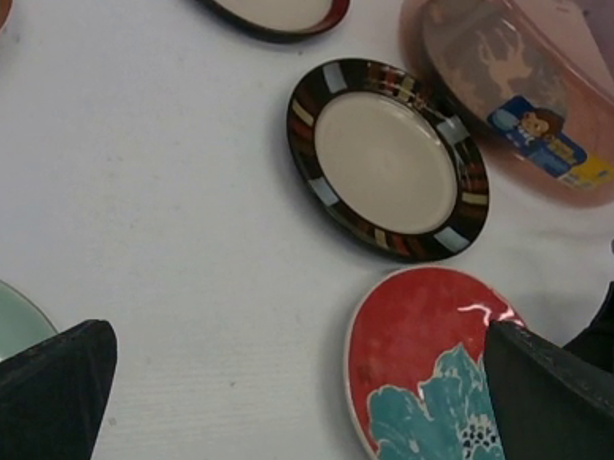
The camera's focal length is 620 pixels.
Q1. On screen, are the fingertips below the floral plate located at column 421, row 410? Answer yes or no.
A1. No

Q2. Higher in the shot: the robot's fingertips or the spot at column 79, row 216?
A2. The spot at column 79, row 216

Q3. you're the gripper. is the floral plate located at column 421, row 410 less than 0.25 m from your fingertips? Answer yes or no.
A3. No

